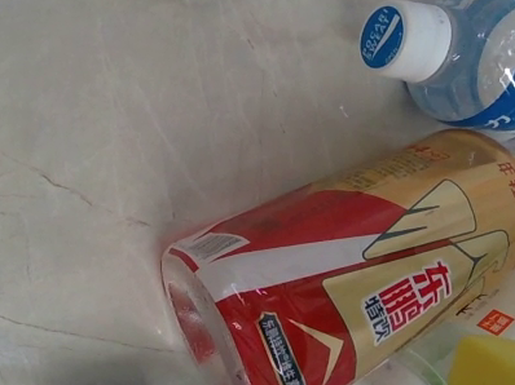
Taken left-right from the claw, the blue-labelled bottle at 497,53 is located 12 centimeters right.
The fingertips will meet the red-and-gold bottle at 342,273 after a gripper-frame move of 5 centimeters right, 3 centimeters down and 6 centimeters forward.
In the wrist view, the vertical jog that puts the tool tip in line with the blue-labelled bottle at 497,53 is 3 centimeters up.
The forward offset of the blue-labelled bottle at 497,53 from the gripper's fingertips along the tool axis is 12 centimeters.
